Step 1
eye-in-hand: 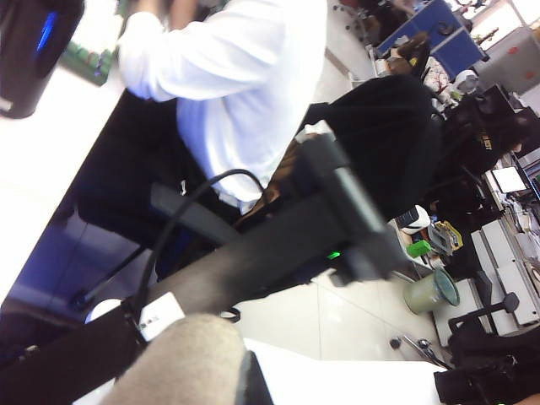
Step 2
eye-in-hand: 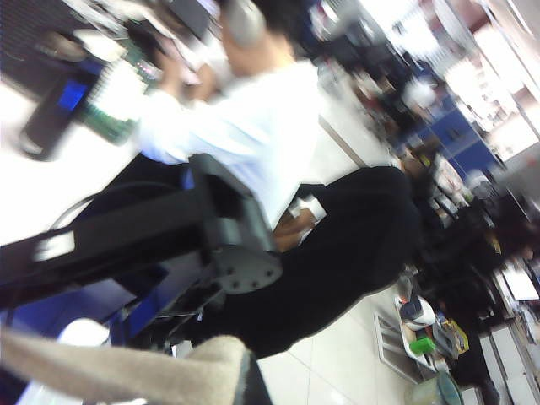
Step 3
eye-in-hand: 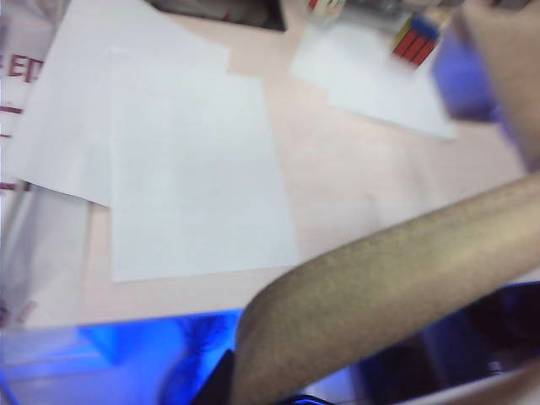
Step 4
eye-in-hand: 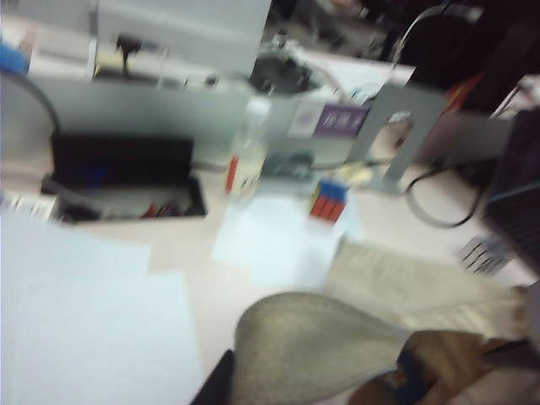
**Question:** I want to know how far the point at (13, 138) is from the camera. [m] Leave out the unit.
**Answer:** 0.646

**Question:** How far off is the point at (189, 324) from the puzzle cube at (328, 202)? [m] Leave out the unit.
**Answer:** 0.346

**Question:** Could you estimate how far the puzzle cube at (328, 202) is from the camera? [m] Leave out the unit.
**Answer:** 0.743

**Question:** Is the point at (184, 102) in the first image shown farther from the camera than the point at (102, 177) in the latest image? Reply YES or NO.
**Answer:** YES

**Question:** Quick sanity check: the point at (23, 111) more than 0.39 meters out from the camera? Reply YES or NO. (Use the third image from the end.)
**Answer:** YES

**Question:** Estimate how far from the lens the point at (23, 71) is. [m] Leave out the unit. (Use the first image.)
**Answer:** 0.490

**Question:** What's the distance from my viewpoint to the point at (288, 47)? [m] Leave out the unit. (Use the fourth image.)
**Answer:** 1.180

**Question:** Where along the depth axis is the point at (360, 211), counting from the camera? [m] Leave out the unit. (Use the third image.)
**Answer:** 0.534

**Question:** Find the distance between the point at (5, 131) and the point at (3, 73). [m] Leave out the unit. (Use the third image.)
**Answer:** 0.078

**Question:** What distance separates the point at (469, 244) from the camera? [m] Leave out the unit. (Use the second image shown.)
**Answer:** 3.159

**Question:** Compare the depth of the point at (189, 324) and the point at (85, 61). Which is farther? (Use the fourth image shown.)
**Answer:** point at (85, 61)

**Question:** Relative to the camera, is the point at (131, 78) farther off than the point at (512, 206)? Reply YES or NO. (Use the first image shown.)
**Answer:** NO

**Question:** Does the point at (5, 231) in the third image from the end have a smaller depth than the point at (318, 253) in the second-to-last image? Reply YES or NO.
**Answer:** NO

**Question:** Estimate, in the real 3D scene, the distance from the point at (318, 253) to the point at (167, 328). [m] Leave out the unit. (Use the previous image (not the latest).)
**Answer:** 0.772

